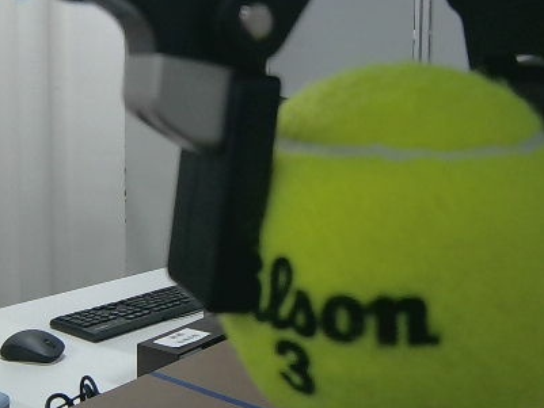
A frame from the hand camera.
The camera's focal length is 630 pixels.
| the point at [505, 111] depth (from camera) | 0.11 metres. |
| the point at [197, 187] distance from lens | 0.11 metres. |
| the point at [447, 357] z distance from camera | 0.10 metres. |
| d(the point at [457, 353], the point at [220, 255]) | 0.04 metres. |
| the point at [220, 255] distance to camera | 0.10 metres. |
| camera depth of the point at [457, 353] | 0.10 metres. |
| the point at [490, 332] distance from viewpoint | 0.10 metres. |
